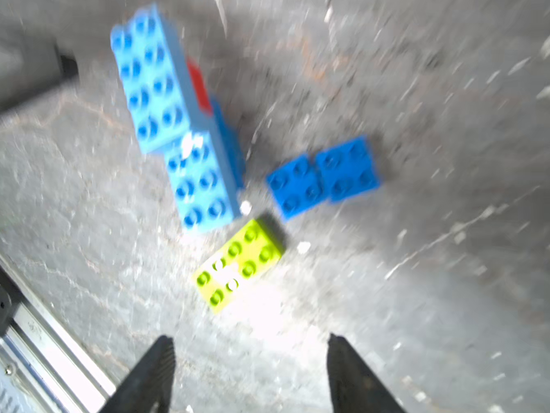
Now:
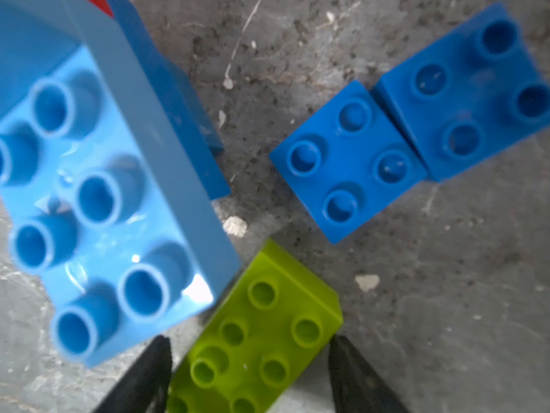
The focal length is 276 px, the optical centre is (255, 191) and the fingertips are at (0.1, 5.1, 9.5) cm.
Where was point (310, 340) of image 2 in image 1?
[268, 260]
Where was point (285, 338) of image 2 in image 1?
[258, 258]
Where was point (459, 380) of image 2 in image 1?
[339, 303]
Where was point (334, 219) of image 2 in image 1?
[285, 209]
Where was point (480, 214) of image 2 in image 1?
[359, 224]
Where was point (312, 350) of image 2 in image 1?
[269, 265]
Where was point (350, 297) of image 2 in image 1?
[294, 252]
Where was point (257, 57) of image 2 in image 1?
[270, 130]
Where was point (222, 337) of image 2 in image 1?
[227, 253]
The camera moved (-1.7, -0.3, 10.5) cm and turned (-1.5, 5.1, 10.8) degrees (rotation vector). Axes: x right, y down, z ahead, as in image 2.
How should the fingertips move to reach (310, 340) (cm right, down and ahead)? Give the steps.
Same point in image 1: (268, 260)
Lens distortion: small
With the camera's turn undone = (268, 260) rotated by (1.5, -5.1, -10.8) degrees = (255, 251)
Shift in y = 251 - 340 = -89 px
Pixels from centre = 251 - 191 = 60 px
Depth = (focal length · move down - pixels from centre · move ahead) / shift = (276 · (-0.3) - 60 · 10.5) / (-89) = (-82.8 - 630) / (-89) = -712.8 / (-89) = 8.0 cm
Right of the camera ≈ 1.6 cm
Down from the camera ≈ 4.0 cm
From the fingertips = (right, down, depth) - fingertips = (1.6, 4.0, 8.0) - (0.1, 5.1, 9.5) = (1.5, -1.1, -1.5) cm
Between the fingers? maybe
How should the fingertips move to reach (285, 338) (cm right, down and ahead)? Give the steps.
Same point in image 1: (258, 258)
Lens distortion: small
With the camera's turn undone = (258, 258) rotated by (1.5, -5.1, -10.8) degrees = (245, 251)
Shift in y = 251 - 338 = -87 px
Pixels from centre = 251 - 191 = 60 px
Depth = (focal length · move down - pixels from centre · move ahead) / shift = (276 · (-0.3) - 60 · 10.5) / (-87) = (-82.8 - 630) / (-87) = -712.8 / (-87) = 8.2 cm
Right of the camera ≈ 0.9 cm
Down from the camera ≈ 4.1 cm
From the fingertips = (right, down, depth) - fingertips = (0.9, 4.1, 8.2) - (0.1, 5.1, 9.5) = (0.8, -1.0, -1.3) cm
Between the fingers? maybe
